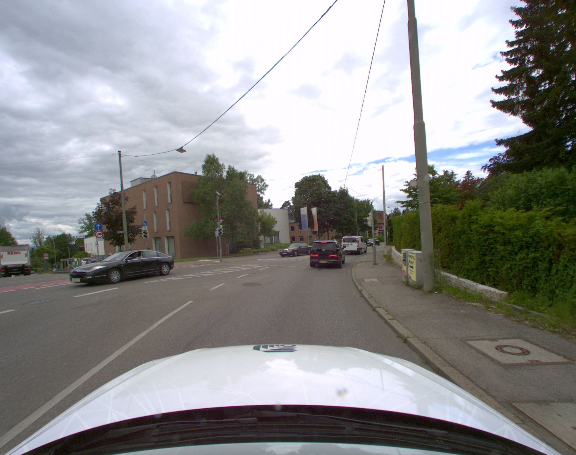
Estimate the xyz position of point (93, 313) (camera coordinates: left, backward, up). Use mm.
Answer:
(4614, -5839, -1990)

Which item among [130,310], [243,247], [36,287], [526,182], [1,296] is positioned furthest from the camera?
[243,247]

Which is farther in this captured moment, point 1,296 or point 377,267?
point 377,267

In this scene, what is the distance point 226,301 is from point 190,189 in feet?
87.8

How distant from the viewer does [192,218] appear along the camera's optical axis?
3129 centimetres

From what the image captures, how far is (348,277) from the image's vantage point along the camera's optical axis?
11932 mm

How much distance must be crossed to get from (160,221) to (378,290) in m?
30.3

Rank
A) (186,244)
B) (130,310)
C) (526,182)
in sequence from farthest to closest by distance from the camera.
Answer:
(186,244), (526,182), (130,310)

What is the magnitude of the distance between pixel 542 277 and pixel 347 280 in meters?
6.34

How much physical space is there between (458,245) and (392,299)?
127 inches

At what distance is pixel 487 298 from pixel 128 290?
10.6m

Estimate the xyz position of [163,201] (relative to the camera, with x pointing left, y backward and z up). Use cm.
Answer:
(1510, -3123, 310)

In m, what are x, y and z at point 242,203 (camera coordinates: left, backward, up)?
(5.22, -29.44, 2.62)

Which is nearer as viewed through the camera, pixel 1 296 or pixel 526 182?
pixel 1 296

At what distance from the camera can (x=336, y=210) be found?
52.5 meters

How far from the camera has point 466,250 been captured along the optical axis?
25.6 ft

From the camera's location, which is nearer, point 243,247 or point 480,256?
point 480,256

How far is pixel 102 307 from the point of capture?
254 inches

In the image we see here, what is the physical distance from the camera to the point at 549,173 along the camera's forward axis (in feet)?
54.0

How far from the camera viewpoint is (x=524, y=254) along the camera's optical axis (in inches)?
227

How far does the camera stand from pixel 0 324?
5.06 metres

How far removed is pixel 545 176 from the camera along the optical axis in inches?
659

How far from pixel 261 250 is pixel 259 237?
4.59 m
